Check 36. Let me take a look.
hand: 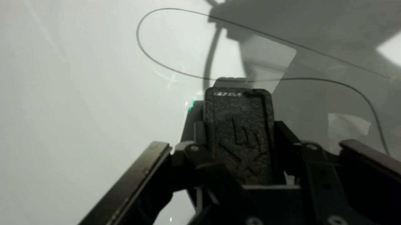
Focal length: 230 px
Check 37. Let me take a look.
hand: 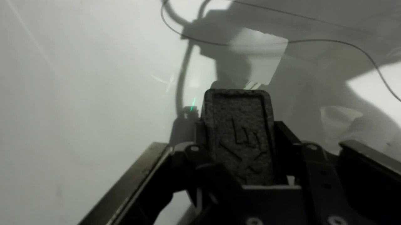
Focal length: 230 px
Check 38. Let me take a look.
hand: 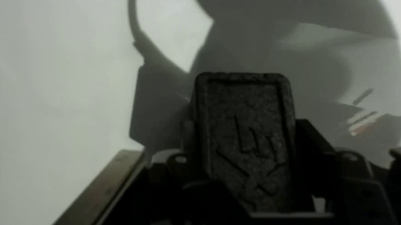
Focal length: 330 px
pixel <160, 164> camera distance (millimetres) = 127
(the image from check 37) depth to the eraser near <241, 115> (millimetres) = 152
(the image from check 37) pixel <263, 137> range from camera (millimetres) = 146
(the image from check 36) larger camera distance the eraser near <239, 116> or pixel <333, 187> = eraser near <239, 116>
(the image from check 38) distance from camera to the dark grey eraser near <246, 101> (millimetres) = 161
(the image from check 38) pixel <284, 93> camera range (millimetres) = 164
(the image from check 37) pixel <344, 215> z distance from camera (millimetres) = 71
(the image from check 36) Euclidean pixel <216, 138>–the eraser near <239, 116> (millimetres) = 24
